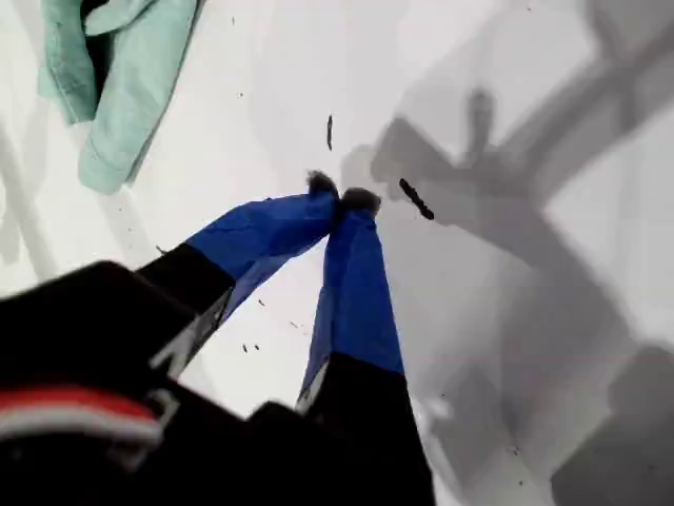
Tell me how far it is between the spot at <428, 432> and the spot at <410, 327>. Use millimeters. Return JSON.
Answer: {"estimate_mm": 40}
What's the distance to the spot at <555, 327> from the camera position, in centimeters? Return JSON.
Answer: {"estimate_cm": 14.8}
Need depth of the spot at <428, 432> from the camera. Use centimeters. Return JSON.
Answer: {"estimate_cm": 18.8}
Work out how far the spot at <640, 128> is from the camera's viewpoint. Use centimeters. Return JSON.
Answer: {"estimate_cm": 12.3}
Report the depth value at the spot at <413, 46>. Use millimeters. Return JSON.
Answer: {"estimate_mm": 158}
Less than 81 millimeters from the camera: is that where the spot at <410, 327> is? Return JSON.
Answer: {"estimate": false}
